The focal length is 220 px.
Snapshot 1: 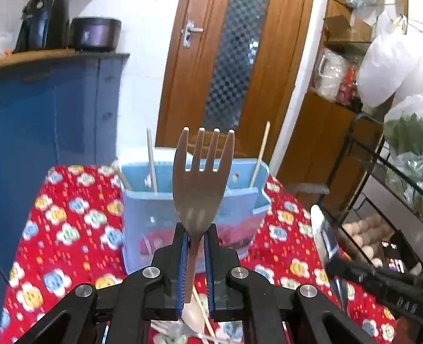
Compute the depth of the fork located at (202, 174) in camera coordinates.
0.103 meters
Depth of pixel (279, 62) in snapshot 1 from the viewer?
1.303 meters
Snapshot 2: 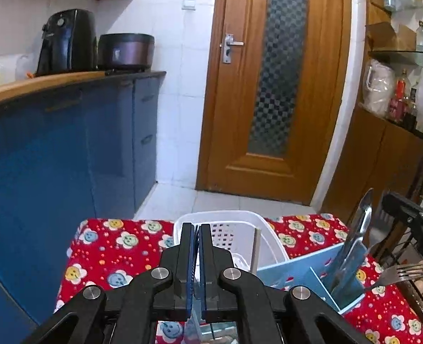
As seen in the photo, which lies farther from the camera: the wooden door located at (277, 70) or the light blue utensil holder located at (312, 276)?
The wooden door
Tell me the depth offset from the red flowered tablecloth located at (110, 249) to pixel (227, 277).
-0.240 meters
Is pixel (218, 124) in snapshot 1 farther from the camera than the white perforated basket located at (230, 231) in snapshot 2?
Yes
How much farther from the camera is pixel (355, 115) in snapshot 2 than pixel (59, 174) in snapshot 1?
0.692 meters
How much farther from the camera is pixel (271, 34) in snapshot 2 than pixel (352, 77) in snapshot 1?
0.161 meters
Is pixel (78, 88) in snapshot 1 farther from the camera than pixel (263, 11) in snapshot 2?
No
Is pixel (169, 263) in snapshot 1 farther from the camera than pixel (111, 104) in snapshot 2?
No
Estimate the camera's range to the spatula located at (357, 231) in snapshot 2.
0.189 meters
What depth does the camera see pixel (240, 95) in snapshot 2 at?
1.260 meters
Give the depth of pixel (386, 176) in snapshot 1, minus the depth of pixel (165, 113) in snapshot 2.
-0.946 meters
